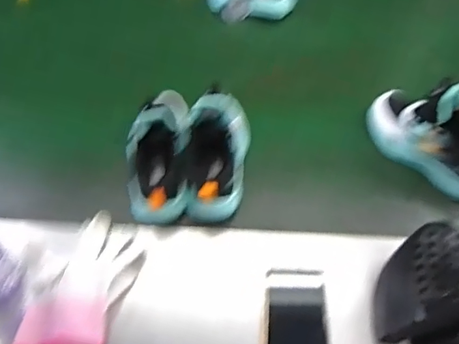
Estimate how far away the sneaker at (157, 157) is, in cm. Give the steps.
Edges: (161, 91), (159, 225)
Real size across the line of sight ≈ 17.5 cm
Size in pixels = √((161 − 159)² + (225 − 91)²) = 134 px
Focal length ≈ 490 px
Depth = focal length × real size / size in pixels = 490 × 17.5 / 134 = 64.0 cm
